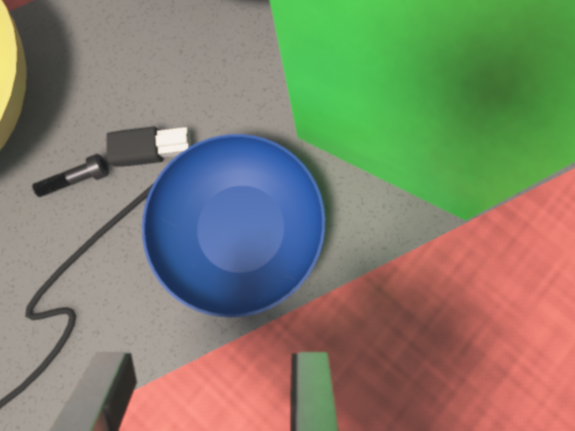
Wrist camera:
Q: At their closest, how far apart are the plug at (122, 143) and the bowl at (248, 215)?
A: About 7 mm
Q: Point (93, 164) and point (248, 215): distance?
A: About 79 mm
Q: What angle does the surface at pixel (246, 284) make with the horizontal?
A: About 25°
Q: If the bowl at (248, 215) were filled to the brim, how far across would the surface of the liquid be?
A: About 80 mm
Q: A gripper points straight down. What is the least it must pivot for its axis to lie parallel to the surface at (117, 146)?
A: About 88°
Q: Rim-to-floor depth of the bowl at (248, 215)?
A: About 20 mm
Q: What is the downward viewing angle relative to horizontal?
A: About 80°
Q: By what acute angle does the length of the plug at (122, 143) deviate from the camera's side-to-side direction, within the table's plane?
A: About 6°
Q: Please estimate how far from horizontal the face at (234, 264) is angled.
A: About 0°
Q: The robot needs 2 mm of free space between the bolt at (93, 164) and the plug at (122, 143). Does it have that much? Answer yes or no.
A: Yes
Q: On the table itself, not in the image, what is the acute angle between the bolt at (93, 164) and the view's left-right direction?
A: About 21°
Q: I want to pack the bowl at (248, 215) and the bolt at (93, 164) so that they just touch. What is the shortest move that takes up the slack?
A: About 33 mm
